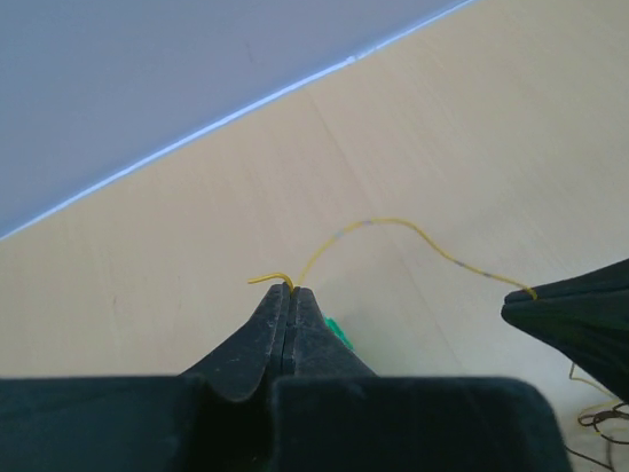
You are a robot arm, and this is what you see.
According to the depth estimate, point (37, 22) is 0.388 m from the camera.
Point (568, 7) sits 0.494 m from the camera.
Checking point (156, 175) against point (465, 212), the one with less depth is point (465, 212).
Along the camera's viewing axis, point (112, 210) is 0.527 m out.
